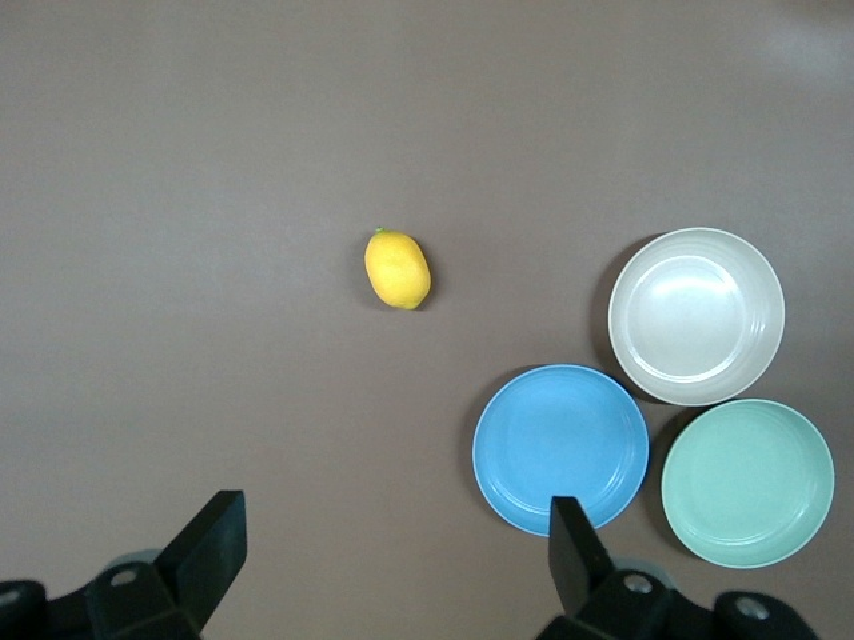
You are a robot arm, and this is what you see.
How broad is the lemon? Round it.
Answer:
I'd put it at 0.06 m.
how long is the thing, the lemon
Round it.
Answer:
It comes to about 0.09 m.
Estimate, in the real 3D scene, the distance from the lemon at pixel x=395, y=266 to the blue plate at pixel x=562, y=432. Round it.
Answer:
Around 0.27 m, point to point.
